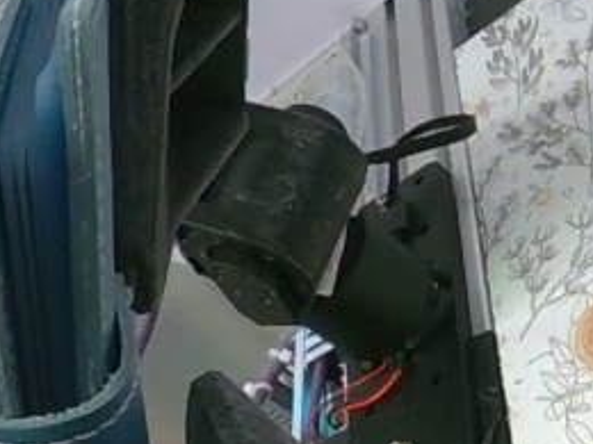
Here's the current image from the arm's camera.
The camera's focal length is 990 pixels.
Question: How far does the camera sit from pixel (521, 144) in cm? Return JSON.
Answer: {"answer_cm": 55}

Question: What depth would a depth sensor at the camera report for pixel (354, 292) in cm? Return JSON.
Answer: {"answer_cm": 49}

Question: Looking at this photo, what's the depth of pixel (466, 385) in cm? Return JSON.
Answer: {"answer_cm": 47}

